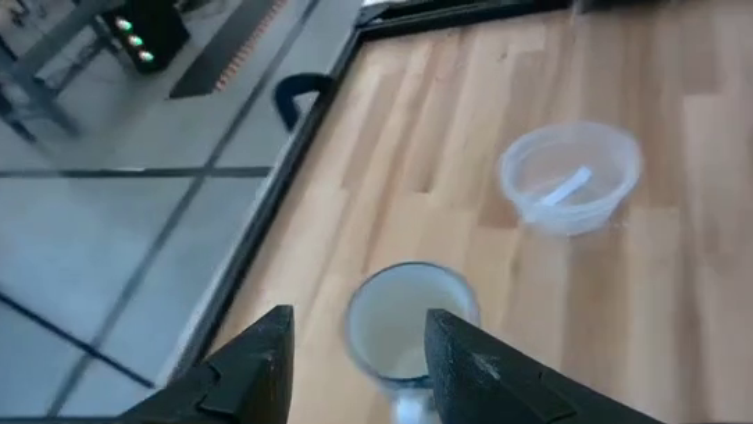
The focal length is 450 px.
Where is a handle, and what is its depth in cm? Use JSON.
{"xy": [299, 84], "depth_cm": 67.1}
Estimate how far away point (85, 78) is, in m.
3.472
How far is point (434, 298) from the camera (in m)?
0.326
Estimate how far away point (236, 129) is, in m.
2.319
